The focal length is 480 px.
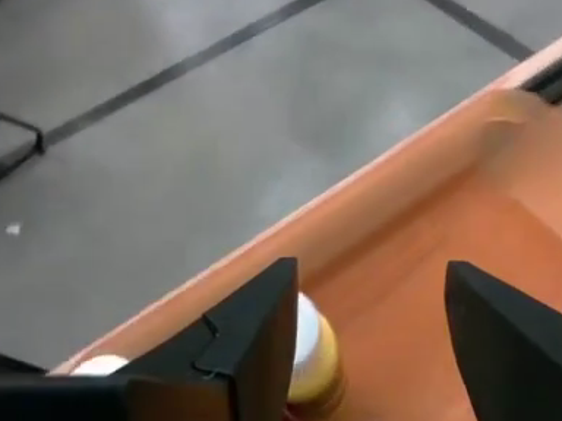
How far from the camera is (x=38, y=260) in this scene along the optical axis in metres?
1.389

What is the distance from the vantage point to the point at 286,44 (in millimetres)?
1699

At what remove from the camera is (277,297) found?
0.086 metres

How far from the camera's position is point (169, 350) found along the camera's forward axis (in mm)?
68

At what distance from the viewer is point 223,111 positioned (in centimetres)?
157.3

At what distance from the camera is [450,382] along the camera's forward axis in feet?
0.732

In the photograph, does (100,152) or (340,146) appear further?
(100,152)

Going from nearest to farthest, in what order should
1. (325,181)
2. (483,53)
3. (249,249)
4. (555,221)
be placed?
1. (249,249)
2. (555,221)
3. (325,181)
4. (483,53)

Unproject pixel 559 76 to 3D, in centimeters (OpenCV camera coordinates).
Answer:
(18.4, -8.8, 29.3)

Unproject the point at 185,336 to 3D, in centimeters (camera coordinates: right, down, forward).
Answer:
(-1.4, 1.9, 7.2)

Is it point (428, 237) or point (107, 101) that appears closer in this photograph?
point (428, 237)

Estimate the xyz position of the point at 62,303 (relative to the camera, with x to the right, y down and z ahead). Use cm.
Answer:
(-56.8, 24.3, 130.2)

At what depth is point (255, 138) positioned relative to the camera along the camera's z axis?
1.485 metres

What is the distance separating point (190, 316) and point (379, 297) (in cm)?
9.9

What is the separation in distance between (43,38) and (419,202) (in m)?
2.096

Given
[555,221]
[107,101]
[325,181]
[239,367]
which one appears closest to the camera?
[239,367]

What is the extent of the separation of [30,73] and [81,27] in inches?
11.31

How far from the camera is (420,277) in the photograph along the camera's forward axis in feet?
0.831

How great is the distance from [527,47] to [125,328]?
1.652 m

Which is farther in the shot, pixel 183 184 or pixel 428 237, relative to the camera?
pixel 183 184

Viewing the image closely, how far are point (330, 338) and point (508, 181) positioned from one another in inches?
6.51

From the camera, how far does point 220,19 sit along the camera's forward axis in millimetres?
1840

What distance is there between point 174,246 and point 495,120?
117.1 cm
